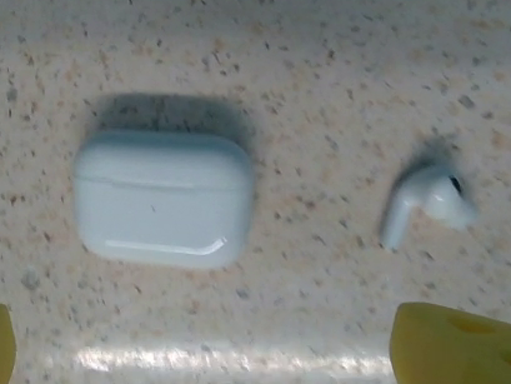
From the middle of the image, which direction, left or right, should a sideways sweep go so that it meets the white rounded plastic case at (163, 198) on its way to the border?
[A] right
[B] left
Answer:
B
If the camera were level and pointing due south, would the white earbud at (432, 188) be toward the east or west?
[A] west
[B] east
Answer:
A
